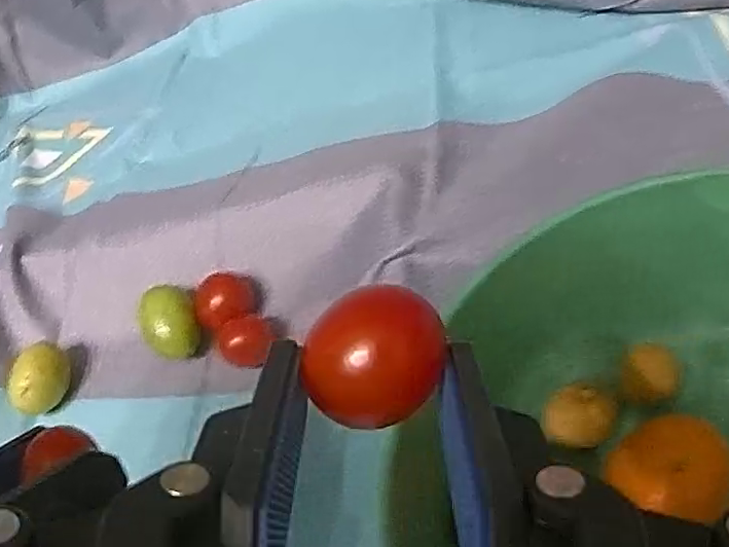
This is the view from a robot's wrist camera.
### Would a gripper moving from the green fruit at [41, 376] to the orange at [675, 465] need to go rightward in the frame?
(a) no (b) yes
b

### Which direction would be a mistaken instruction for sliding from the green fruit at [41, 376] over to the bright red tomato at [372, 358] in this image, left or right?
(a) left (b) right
a

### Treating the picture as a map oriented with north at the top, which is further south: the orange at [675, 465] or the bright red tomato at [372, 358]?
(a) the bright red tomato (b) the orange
b

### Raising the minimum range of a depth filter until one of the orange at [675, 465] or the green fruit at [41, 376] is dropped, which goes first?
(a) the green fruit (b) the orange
b

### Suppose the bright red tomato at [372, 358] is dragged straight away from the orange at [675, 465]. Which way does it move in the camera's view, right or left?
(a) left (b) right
a

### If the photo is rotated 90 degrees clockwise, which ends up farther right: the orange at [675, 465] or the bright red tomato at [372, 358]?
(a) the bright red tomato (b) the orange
a

